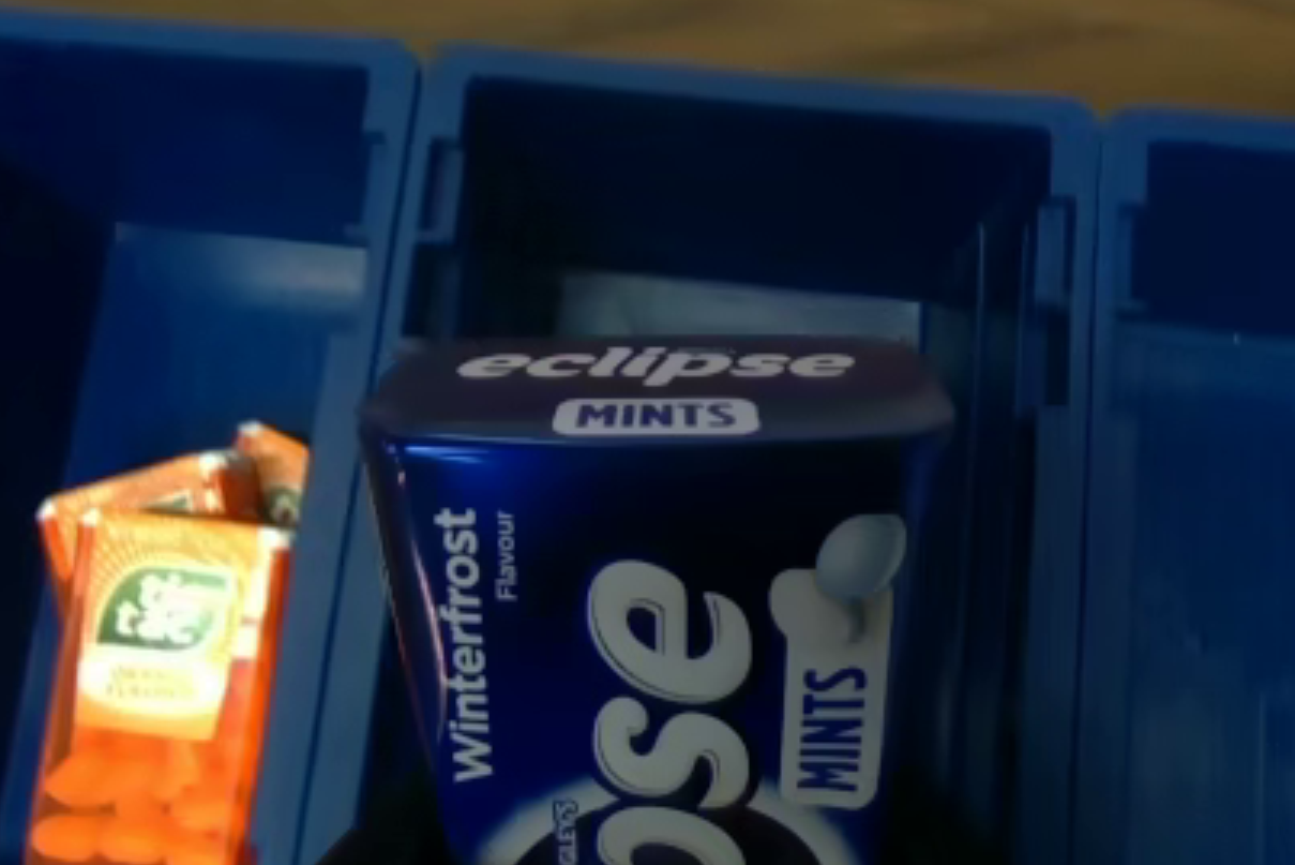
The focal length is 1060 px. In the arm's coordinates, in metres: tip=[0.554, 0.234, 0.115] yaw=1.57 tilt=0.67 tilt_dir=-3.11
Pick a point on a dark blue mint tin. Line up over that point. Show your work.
Dark blue mint tin: pixel (666, 647)
Going straight down, the gripper lands at: (691, 757)
Offset right in the picture ≈ 0.000 m
Offset up in the picture ≈ 0.011 m
Picture right, in the arm's axes = (cos(yaw), sin(yaw)) = (cos(1.57), sin(1.57)) = (0.001, 1.000)
Picture up, in the arm's axes = (-sin(yaw), cos(yaw)) = (-1.000, 0.001)
Move = offset right × picture right + offset up × picture up = 0.000 × (0.001, 1.000) + 0.011 × (-1.000, 0.001) = (-0.011, 0.000) m
New position = tip + move = (0.554, 0.234) + (-0.011, 0.000) = (0.543, 0.234) m
Length of the move = √((-0.011)² + 0.000²) = 0.011 m
Lined up before the move (within 0.02 m)? 0.011 < 0.02, so yes
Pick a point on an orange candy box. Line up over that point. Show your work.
Orange candy box: pixel (149, 699)
Going straight down, the gripper lands at: (691, 757)
Offset right in the picture ≈ -0.090 m
Offset up in the picture ≈ -0.002 m
Picture right, in the arm's axes = (cos(yaw), sin(yaw)) = (cos(1.57), sin(1.57)) = (0.001, 1.000)
Picture up, in the arm's axes = (-sin(yaw), cos(yaw)) = (-1.000, 0.001)
Move = offset right × picture right + offset up × picture up = -0.090 × (0.001, 1.000) + (-0.002) × (-1.000, 0.001) = (0.002, -0.090) m
New position = tip + move = (0.554, 0.234) + (0.002, -0.090) = (0.556, 0.144) m
Length of the move = √(0.002² + (-0.090)²) = 0.090 m
Lined up before the move (within 0.02 m)? 0.090 ≥ 0.02, so no
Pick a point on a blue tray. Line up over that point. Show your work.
Blue tray: pixel (1078, 152)
Going straight down, the gripper lands at: (691, 757)
Offset right in the picture ≈ 0.053 m
Offset up in the picture ≈ 0.081 m
Picture right, in the arm's axes = (cos(yaw), sin(yaw)) = (cos(1.57), sin(1.57)) = (0.001, 1.000)
Picture up, in the arm's axes = (-sin(yaw), cos(yaw)) = (-1.000, 0.001)
Move = offset right × picture right + offset up × picture up = 0.053 × (0.001, 1.000) + 0.081 × (-1.000, 0.001) = (-0.081, 0.053) m
New position = tip + move = (0.554, 0.234) + (-0.081, 0.053) = (0.473, 0.287) m
Length of the move = √((-0.081)² + 0.053²) = 0.097 m
Lined up before the move (within 0.02 m)? 0.097 ≥ 0.02, so no
